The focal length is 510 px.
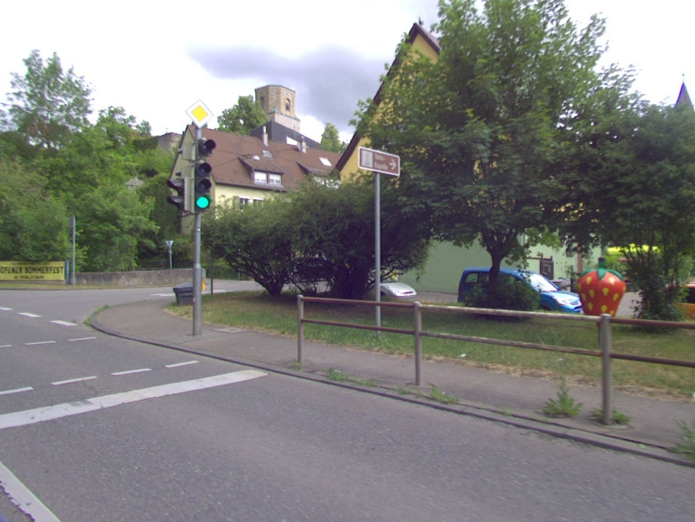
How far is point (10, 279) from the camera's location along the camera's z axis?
29.3m

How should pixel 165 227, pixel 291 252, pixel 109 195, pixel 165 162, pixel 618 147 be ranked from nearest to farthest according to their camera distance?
1. pixel 618 147
2. pixel 291 252
3. pixel 109 195
4. pixel 165 227
5. pixel 165 162

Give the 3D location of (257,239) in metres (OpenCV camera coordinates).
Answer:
(-2.97, -0.69, 17.07)

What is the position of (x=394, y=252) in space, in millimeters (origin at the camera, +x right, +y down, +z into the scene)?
(1357, -225, 14340)

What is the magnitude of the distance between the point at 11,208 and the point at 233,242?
20.2 m

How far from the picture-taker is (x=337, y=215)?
12838 mm

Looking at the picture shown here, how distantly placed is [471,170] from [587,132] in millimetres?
2340

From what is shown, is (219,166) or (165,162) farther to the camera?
(165,162)

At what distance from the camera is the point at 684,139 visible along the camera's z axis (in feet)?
25.4

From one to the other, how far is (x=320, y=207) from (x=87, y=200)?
91.2 feet

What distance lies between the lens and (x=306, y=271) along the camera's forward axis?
1730 centimetres

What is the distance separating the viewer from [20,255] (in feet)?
97.5

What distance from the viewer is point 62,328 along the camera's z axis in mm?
12941

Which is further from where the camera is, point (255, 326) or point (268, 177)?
point (268, 177)

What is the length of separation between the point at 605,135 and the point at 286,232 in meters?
8.14

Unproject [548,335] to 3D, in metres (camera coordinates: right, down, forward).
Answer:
(3.68, 1.32, 9.08)

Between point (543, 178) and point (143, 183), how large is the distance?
215ft

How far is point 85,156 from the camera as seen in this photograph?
126 feet

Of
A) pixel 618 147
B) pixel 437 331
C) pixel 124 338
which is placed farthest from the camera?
pixel 124 338

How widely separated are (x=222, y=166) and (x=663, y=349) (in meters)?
43.8

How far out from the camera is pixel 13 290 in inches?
1055

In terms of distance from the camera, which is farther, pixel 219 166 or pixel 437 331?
pixel 219 166

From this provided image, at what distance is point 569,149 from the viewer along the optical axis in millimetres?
9290
